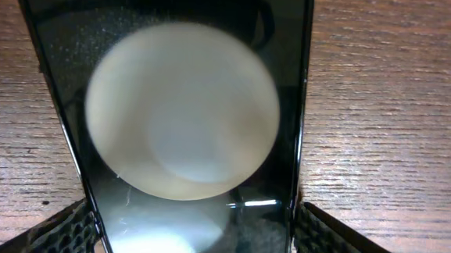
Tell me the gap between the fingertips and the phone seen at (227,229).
14 millimetres
